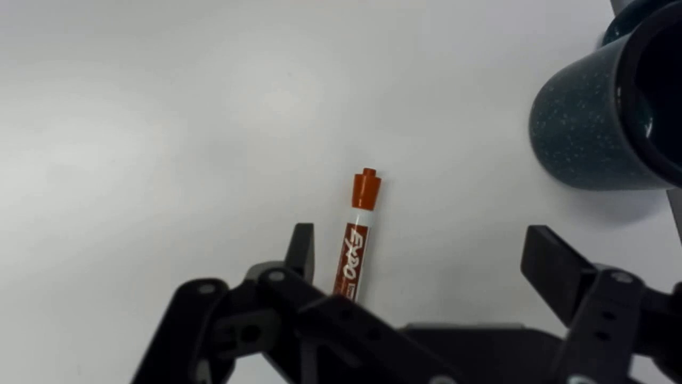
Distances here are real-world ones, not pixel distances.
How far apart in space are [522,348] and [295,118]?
0.22 metres

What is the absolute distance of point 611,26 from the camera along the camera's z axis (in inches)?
11.13

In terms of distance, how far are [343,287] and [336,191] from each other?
67mm

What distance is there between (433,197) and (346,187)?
6.5cm

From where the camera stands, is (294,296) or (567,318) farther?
(567,318)

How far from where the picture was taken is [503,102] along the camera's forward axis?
291mm

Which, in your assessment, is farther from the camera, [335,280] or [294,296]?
[335,280]

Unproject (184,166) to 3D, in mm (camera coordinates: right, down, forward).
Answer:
(-109, -19, 269)

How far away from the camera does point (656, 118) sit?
27.9 cm

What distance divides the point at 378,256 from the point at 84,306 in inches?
7.94

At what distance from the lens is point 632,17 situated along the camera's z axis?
0.27m

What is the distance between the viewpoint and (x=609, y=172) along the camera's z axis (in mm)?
227

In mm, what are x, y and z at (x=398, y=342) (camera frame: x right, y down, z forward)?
(11, 31, 81)

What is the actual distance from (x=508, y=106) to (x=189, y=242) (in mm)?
250

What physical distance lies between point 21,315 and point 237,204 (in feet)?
0.52

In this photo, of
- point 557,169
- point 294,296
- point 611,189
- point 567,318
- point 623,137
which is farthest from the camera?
point 557,169

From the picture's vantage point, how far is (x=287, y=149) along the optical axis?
0.905 feet

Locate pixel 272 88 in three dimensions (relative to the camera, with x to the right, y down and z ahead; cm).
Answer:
(-5.0, -7.4, 27.5)

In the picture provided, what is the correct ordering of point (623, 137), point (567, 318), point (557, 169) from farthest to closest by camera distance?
1. point (557, 169)
2. point (623, 137)
3. point (567, 318)

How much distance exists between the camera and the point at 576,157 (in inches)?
9.63

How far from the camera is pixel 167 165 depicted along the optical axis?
268 mm

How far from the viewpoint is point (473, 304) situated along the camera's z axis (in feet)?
0.94

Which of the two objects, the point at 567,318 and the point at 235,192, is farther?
the point at 235,192
